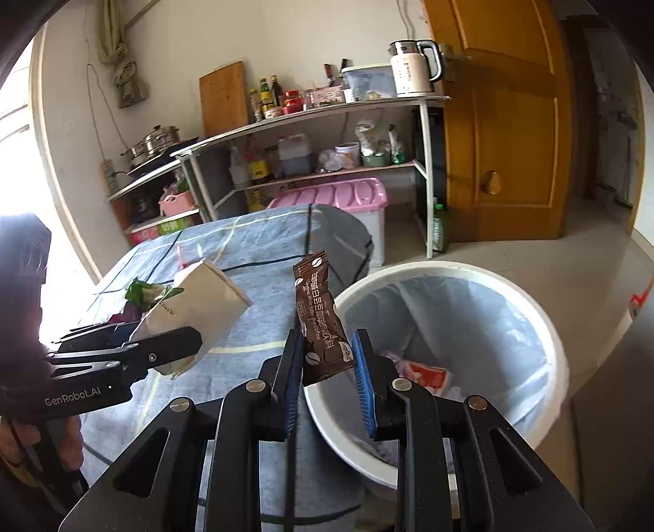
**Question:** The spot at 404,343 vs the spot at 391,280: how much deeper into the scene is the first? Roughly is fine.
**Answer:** Around 49 millimeters.

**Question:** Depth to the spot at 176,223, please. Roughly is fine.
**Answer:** Around 1213 millimeters.

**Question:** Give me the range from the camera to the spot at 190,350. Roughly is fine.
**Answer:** Around 137 millimeters.

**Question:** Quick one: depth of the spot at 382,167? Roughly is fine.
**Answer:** Around 1142 millimeters.

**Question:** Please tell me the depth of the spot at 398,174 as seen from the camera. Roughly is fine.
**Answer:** Around 1263 millimeters.

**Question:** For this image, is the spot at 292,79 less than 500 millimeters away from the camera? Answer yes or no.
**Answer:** No.

